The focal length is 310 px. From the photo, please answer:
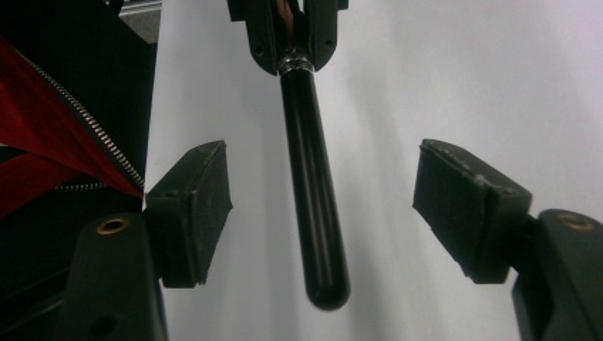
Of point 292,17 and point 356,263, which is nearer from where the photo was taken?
point 292,17

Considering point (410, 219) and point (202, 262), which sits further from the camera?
point (410, 219)

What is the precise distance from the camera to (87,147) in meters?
0.162

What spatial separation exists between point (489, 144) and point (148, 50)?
0.243 metres

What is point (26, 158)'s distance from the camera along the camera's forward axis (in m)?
0.153

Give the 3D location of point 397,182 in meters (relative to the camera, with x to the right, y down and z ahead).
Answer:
(0.051, 0.007, 0.164)

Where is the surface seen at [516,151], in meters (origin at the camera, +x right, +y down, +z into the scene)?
(0.115, -0.010, 0.164)

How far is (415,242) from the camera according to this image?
0.153m

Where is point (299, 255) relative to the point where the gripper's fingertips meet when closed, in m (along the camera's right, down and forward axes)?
(-0.010, 0.036, 0.043)

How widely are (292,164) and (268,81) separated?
0.381 ft

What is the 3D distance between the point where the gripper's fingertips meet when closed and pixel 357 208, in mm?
55

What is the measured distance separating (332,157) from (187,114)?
0.313 ft

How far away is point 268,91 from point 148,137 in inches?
3.19

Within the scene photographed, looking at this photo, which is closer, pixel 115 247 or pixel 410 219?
pixel 115 247

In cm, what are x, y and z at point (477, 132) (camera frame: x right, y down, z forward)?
(9.7, -2.1, 17.0)

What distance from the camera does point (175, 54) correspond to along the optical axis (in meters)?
0.212

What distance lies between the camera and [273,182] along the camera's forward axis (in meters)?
0.172

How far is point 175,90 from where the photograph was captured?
0.662 ft

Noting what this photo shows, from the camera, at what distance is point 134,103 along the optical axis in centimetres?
20.0

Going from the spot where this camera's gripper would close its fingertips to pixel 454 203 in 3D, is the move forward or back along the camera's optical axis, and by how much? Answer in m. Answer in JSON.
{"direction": "back", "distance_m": 0.030}

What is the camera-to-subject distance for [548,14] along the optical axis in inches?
7.57

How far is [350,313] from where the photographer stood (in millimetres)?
144

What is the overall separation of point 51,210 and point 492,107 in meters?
0.247

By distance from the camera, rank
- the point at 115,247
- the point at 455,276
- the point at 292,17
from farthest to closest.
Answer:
the point at 455,276, the point at 292,17, the point at 115,247

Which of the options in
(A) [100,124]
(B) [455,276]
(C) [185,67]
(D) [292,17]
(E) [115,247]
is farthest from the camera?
(C) [185,67]

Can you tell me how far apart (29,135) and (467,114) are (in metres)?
0.231

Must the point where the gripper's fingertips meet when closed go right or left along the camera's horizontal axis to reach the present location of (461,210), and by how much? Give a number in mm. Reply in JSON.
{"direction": "right", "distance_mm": 33}
